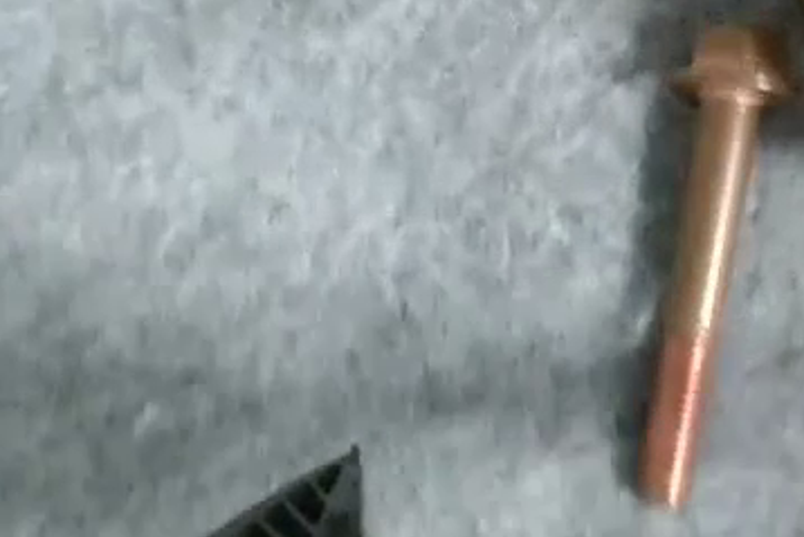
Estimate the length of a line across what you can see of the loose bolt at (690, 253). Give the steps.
True size ≈ 7.3 cm
Opposite edges: (637, 477), (745, 27)
Size in the image = √((745 − 637)² + (477 − 27)²) = 463 px
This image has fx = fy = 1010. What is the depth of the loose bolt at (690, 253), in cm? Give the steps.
Distance from the camera = focal length × true size ÷ size in the image = 1010 × 7.3 ÷ 463 = 15.9 cm
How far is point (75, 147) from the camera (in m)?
0.178
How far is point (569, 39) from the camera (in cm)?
17.1
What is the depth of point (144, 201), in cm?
17.7
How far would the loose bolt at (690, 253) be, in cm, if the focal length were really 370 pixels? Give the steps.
Distance from the camera = focal length × true size ÷ size in the image = 370 × 7.3 ÷ 463 = 5.8 cm
